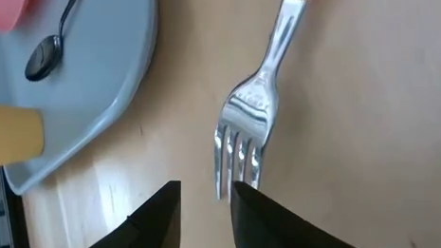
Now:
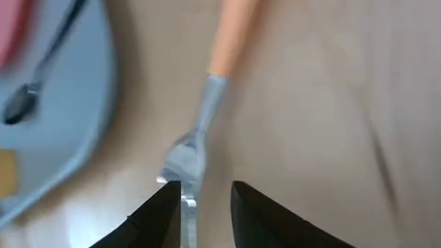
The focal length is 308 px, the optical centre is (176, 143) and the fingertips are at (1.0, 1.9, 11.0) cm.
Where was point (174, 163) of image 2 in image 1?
[232, 114]
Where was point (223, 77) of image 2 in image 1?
out of view
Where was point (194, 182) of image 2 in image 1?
[258, 135]
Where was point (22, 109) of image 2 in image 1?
[46, 64]
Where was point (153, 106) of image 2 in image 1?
[199, 47]
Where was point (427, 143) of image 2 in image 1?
out of view
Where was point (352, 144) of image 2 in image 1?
out of view
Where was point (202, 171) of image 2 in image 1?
[269, 120]
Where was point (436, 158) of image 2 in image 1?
out of view
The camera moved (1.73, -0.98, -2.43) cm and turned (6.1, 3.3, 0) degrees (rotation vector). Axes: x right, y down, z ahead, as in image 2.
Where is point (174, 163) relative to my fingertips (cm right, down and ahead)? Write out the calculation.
Match in image 1: (232, 114)
Lens distortion: small
With the camera's turn undone = (232, 114) rotated by (-6.1, -3.3, 0) degrees = (214, 147)
Shift in x = 214 - 174 = 40 px
Pixels from centre = 214 - 176 = 38 px
Depth = (focal length * move right - pixels from centre * move ahead) / shift = (308 * 1.73 - 38 * (-2.43)) / 40 = (532.84 - (-92.34)) / 40 = 625.18 / 40 = 15.6 cm
Right of the camera = (x - centre x) * depth / focal length = (174 - 176) * 15.6 / 308 = -0.1 cm
Down from the camera = (y - centre y) * depth / focal length = (163 - 143) * 15.6 / 308 = 1.0 cm
From the fingertips = (right, down, depth) - fingertips = (-0.1, 1.0, 15.6) - (1.0, 1.9, 11.0) = (-1.1, -0.9, 4.6) cm
Is that point where the fingertips would close? no
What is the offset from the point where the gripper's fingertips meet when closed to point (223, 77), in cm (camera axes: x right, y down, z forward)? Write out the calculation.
Match in image 1: out of view, so can't triangulate
Depth by eye: about 13.9 cm
Right of the camera = (x - centre x) * depth / focal length = (223 - 176) * 13.9 / 308 = 2.1 cm
Down from the camera = (y - centre y) * depth / focal length = (77 - 143) * 13.9 / 308 = -3.0 cm
From the fingertips = (right, down, depth) - fingertips = (2.1, -3.0, 13.9) - (1.0, 1.9, 11.0) = (1.1, -4.9, 2.9) cm
Is that point where the fingertips would close? no
